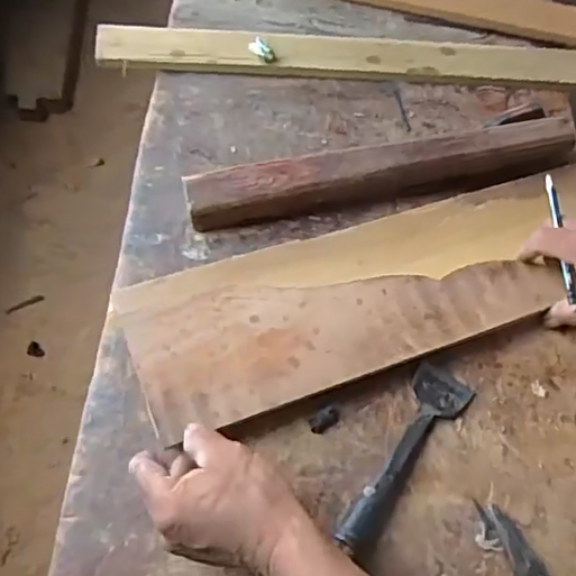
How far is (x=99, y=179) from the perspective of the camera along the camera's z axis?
1.49 meters

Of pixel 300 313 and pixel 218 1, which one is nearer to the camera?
pixel 300 313

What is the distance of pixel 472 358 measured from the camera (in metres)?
0.59

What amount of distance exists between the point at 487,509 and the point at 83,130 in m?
1.30

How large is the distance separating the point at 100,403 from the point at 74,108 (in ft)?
3.78

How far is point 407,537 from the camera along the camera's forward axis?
0.51 metres

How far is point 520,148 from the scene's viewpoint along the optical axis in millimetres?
656

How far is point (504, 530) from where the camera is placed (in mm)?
518

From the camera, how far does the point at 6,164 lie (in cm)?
142.4

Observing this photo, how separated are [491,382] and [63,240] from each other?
1.08m

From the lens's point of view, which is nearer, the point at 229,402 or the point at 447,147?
the point at 229,402

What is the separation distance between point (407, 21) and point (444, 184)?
0.24 meters

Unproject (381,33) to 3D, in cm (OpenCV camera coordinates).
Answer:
(11.1, -30.4, 77.0)

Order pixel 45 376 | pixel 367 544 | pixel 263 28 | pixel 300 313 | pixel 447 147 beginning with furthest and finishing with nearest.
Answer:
1. pixel 45 376
2. pixel 263 28
3. pixel 447 147
4. pixel 300 313
5. pixel 367 544

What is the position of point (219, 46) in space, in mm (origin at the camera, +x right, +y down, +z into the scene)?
(-77, -271, 723)

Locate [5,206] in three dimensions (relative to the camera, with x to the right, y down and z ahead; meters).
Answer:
(-0.618, -0.179, 1.402)

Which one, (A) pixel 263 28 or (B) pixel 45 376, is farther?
(B) pixel 45 376

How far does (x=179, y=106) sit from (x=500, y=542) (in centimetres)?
53.0

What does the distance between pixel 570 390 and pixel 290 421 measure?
0.26 meters

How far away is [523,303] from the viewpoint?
591mm

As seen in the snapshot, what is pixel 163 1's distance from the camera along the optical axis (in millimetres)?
1576

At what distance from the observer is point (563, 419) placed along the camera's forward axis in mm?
579

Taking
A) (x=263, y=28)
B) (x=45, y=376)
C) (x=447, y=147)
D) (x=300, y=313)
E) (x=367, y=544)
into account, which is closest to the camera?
(x=367, y=544)
